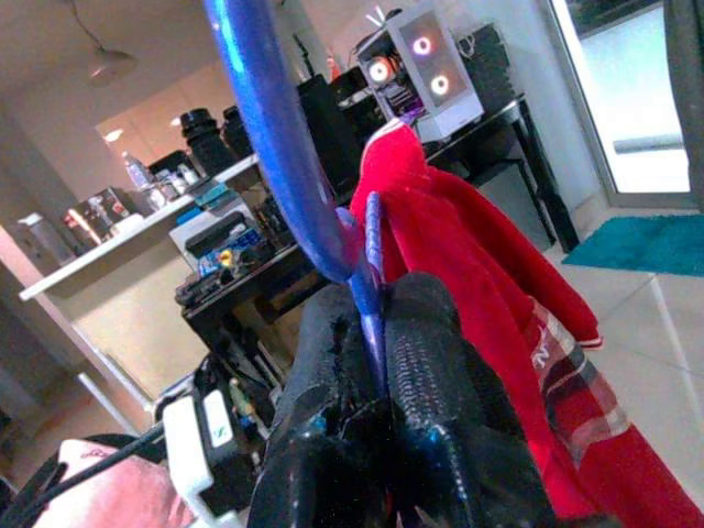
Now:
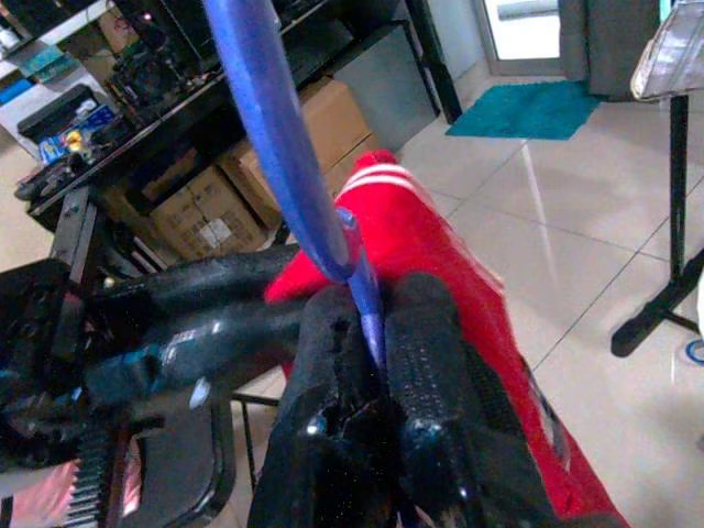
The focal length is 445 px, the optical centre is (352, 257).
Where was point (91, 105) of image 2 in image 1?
[242, 228]
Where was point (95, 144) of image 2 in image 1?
[242, 262]
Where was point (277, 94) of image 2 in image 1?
on the gripper
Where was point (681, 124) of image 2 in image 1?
out of view
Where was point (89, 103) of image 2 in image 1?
[240, 227]
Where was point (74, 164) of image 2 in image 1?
[223, 277]
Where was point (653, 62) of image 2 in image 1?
out of view
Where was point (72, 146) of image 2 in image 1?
[223, 262]
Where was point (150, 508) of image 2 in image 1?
out of view
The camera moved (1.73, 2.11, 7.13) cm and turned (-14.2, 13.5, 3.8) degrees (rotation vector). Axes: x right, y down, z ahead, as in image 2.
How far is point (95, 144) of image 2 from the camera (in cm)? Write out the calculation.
Match in image 1: (242, 262)
Lens distortion: small
Corrected for the turn = (242, 262) rotated by (14.2, -13.5, -3.8) degrees = (113, 156)
Parallax in x = 113 - 95 = 18 px
Pixels from centre = 113 - 352 = -239 px
Depth = (focal length * move right - pixels from centre * move ahead) / parallax = (445 * 1.73 - (-239) * 7.13) / 18 = (769.85 - (-1704.07)) / 18 = 2473.92 / 18 = 137.4 cm
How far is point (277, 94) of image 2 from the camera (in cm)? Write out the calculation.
Match in image 1: it moves with the camera, so can't triangulate
Depth ~ 5.2 cm
